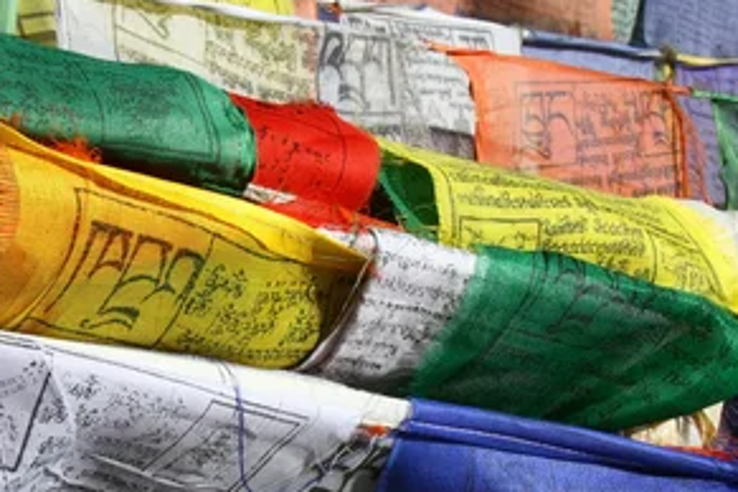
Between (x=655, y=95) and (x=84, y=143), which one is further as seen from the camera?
(x=655, y=95)

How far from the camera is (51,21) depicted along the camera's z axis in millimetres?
1111

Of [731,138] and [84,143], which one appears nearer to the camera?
[84,143]

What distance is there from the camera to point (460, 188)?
99 centimetres

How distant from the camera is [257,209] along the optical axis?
0.83 meters

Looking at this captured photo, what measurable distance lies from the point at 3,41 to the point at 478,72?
612mm

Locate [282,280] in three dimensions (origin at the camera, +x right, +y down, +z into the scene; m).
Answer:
(-0.05, 0.02, 0.84)

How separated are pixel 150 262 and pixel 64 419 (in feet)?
0.33

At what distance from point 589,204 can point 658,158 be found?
0.40 m

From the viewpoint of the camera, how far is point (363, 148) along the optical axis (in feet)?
3.21

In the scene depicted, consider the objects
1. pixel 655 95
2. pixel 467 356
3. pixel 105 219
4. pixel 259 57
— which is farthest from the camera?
pixel 655 95

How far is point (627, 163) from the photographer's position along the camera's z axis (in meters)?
1.42

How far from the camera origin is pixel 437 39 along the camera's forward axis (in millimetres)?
1439

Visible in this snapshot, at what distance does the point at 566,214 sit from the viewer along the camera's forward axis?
1044 millimetres

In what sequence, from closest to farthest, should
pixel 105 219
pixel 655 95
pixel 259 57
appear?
pixel 105 219 < pixel 259 57 < pixel 655 95

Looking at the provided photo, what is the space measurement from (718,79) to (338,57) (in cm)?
61

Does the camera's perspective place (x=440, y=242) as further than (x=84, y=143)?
Yes

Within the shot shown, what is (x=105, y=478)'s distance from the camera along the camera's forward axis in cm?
81

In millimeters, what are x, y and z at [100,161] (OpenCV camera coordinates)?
(-158, -50, 801)

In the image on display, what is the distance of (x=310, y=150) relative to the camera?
941mm

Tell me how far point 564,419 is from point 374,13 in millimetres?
549

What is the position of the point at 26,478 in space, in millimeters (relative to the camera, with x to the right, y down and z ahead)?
(-193, 131, 756)

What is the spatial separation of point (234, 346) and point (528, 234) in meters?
0.27
